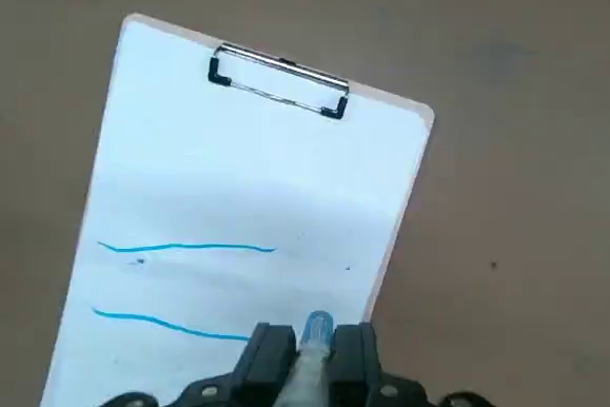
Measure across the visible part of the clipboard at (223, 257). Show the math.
Physical span: about 22.1 cm
Endpoints: (83, 215), (373, 304)
Apparent span = sqrt((373 - 83)^2 + (304 - 215)^2) = 303 px
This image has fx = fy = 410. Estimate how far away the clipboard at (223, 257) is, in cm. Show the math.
Distance = focal length * physical span / apparent span = 410 * 22.1 / 303 = 29.9 cm
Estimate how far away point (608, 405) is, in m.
0.35
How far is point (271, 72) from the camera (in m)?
0.28
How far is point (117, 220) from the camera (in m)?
0.29
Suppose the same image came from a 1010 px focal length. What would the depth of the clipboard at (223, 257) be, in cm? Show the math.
Distance = focal length * physical span / apparent span = 1010 * 22.1 / 303 = 73.7 cm
